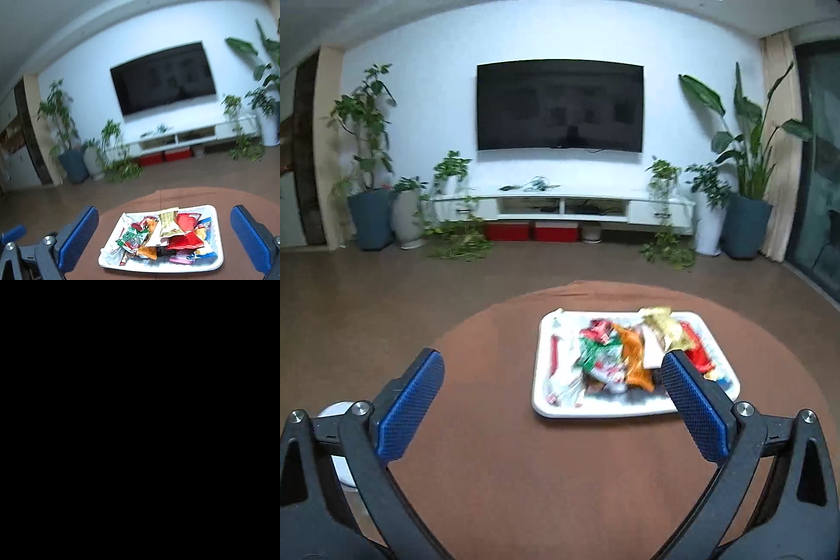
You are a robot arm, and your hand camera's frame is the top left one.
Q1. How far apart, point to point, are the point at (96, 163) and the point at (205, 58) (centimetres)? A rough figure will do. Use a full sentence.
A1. As the crow flies, the point at (96, 163) to the point at (205, 58) is 212 centimetres.

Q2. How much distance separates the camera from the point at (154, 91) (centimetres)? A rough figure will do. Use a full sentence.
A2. The depth of the point at (154, 91) is 209 centimetres.

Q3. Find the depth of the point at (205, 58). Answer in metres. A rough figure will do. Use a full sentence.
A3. The depth of the point at (205, 58) is 1.79 metres.

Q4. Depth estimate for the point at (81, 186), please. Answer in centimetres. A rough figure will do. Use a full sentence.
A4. The estimated depth of the point at (81, 186) from the camera is 229 centimetres.

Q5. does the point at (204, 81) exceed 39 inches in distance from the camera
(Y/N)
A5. Y

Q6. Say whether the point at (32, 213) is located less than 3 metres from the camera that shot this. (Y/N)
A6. Y

